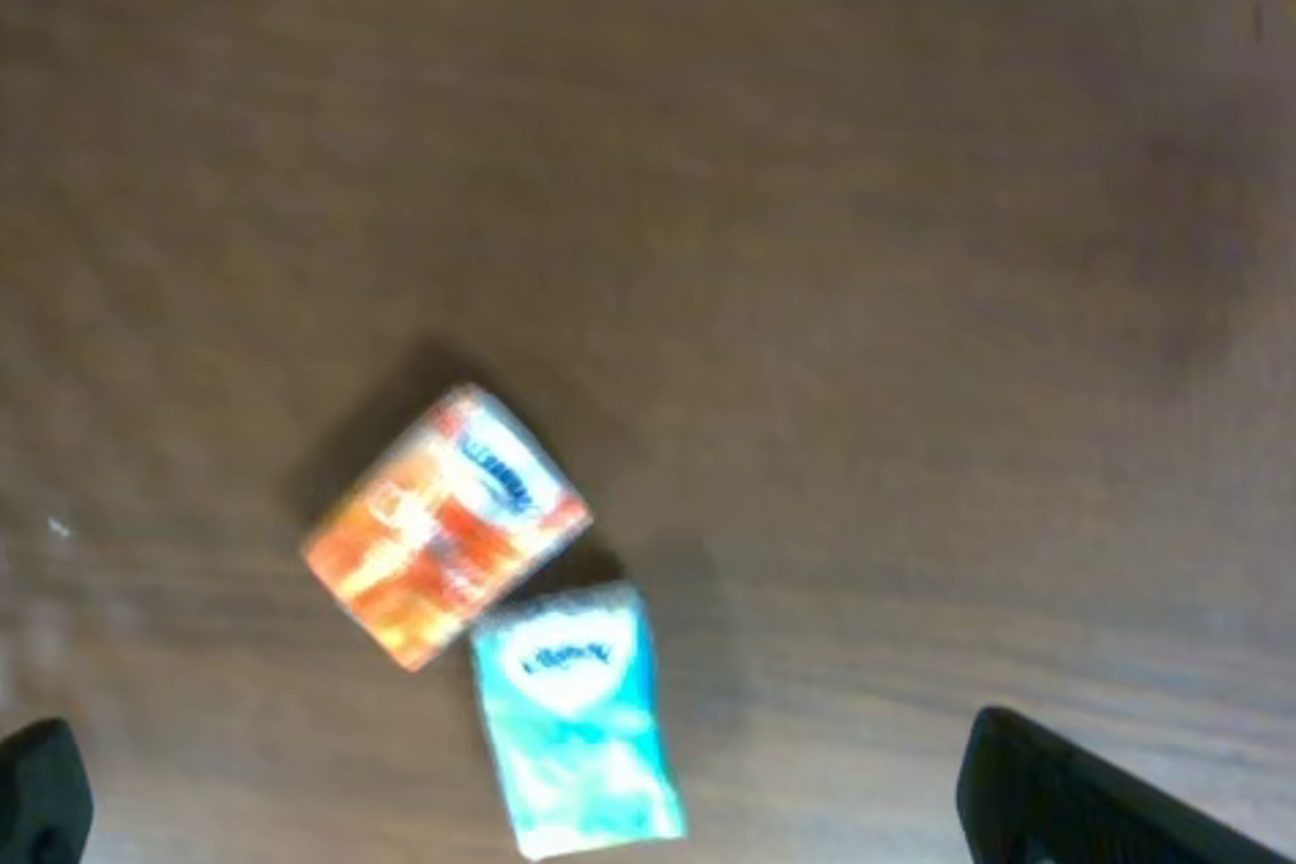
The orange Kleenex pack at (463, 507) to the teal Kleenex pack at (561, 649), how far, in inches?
I get 2.0 inches.
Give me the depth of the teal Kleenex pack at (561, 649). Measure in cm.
26.6 centimeters, roughly.
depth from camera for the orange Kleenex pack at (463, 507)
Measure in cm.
Looks like 27.0 centimeters.
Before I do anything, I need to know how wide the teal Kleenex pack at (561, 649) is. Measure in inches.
2.0 inches, roughly.
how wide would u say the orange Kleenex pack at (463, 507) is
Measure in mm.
54 millimeters, roughly.
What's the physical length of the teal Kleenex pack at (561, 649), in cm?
Best guess, 7.7 centimeters.
